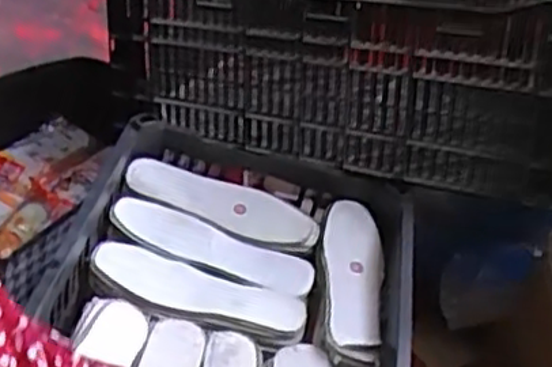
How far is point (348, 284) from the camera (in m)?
0.875
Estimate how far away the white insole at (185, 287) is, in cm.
83.9
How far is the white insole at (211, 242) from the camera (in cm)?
89.7
